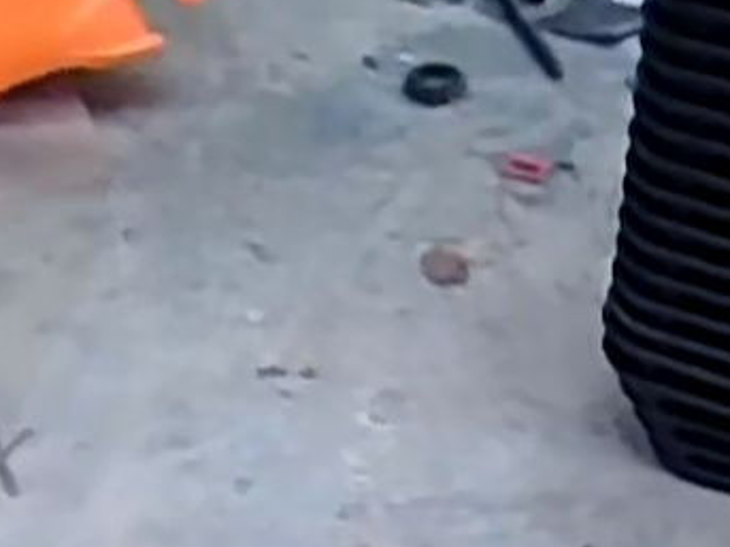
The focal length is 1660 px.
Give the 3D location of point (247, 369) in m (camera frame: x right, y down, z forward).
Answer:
(-0.086, 0.070, 1.219)

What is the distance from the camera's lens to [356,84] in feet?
4.679

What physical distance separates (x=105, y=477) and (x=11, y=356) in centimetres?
13.8

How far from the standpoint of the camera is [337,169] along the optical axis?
1.382 meters

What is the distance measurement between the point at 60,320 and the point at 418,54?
0.399m

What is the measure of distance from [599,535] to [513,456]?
0.096 m

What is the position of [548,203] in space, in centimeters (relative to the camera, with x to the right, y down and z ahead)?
(14.2, -5.5, 133.4)

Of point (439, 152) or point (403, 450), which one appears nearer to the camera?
point (403, 450)

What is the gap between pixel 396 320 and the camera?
126.5 cm

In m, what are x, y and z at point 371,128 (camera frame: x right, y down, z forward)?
(0.005, -0.122, 1.410)

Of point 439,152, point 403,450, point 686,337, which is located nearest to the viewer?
point 686,337

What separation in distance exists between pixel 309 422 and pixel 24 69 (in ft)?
1.321

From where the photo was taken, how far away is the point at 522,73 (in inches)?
56.29

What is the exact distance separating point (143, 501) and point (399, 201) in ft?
1.132

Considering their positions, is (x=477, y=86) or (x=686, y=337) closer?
(x=686, y=337)

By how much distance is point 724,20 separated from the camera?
878 mm

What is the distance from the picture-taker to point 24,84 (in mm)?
1362

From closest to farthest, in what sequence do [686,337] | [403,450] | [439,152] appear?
[686,337] → [403,450] → [439,152]

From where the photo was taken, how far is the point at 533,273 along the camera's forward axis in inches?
51.43

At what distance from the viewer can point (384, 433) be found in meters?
1.197

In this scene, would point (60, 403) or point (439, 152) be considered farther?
point (439, 152)

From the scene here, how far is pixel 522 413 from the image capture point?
1.211 metres

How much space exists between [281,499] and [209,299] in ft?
0.596
